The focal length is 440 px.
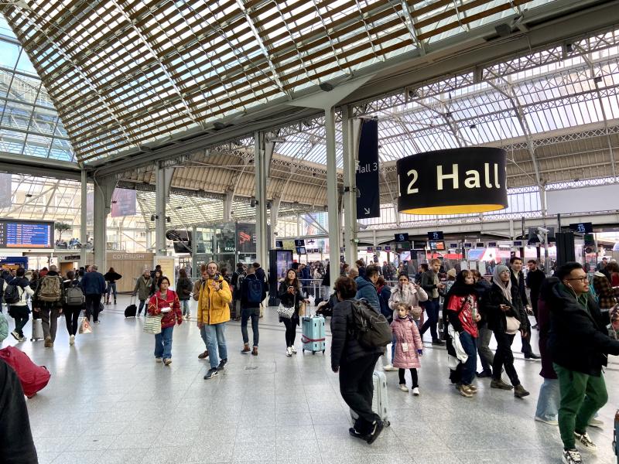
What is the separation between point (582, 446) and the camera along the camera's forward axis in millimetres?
3688

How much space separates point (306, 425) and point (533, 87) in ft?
88.8

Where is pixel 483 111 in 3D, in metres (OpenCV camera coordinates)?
(11.45, -7.93, 28.73)

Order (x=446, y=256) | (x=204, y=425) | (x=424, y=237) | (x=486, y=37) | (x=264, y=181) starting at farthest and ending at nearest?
(x=424, y=237) > (x=446, y=256) > (x=264, y=181) > (x=486, y=37) > (x=204, y=425)

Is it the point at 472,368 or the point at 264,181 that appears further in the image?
the point at 264,181

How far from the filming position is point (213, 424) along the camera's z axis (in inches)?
171

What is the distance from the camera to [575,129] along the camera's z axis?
26641 millimetres

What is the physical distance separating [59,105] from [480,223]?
28.7 metres

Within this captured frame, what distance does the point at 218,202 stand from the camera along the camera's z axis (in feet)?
141

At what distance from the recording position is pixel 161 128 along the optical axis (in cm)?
1802

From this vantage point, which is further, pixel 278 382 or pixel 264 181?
pixel 264 181

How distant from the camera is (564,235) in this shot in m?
10.5

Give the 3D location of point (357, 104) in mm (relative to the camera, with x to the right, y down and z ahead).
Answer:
(1460, -3928, 13367)

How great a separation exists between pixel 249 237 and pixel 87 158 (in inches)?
427

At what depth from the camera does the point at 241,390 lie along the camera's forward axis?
18.1ft

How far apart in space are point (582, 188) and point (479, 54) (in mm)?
7226

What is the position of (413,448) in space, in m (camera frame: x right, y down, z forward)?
(0.89, 1.85, 3.73)

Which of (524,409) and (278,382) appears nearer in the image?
(524,409)

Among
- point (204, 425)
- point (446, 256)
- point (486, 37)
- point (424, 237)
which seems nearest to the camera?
point (204, 425)

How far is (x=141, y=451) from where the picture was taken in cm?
377

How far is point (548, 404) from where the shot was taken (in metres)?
4.23

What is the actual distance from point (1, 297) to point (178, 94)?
8952 millimetres

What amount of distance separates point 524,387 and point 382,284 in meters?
2.84
